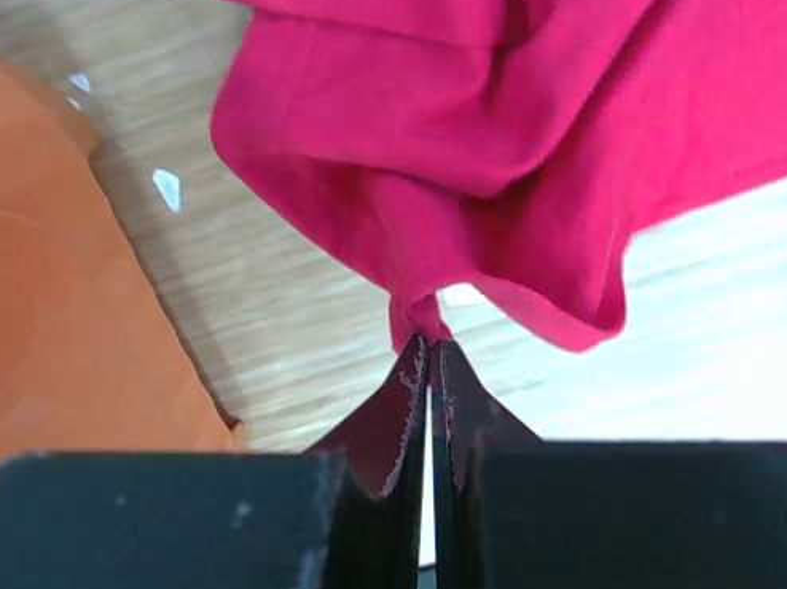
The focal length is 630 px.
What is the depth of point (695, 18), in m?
0.199
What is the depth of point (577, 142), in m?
0.198
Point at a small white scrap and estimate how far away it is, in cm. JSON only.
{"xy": [168, 185], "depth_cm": 23.0}
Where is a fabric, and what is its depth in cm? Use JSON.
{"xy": [61, 355], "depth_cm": 15.8}
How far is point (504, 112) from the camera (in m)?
0.202
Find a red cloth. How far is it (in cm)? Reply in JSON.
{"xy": [486, 81], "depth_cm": 20.5}
